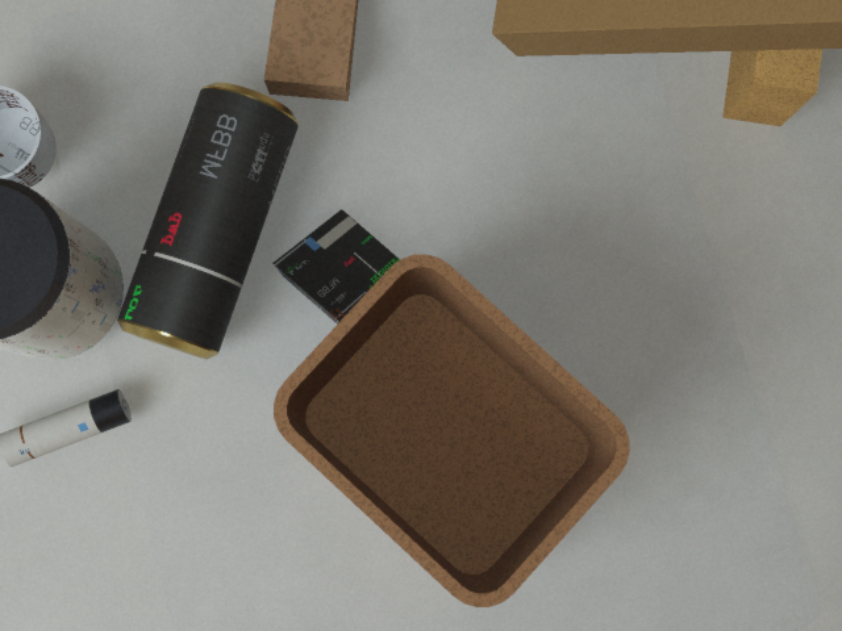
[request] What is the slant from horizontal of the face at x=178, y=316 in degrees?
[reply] 15°
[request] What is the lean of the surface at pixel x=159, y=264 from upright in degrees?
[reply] 66°
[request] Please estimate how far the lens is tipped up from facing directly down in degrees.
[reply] 7°
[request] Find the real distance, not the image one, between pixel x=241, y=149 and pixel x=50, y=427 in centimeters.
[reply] 17 centimetres
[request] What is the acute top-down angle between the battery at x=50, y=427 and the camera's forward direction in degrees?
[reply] 68°
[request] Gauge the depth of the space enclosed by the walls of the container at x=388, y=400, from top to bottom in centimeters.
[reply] 9 centimetres
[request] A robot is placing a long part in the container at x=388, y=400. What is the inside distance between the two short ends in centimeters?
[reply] 13 centimetres
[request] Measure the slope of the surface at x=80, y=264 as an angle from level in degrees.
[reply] 90°
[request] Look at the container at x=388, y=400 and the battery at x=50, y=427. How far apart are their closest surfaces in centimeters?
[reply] 8 centimetres
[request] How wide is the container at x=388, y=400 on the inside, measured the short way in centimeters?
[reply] 10 centimetres
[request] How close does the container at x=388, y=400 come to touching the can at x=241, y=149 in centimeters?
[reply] 5 centimetres
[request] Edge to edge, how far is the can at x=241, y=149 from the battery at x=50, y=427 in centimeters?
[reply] 3 centimetres
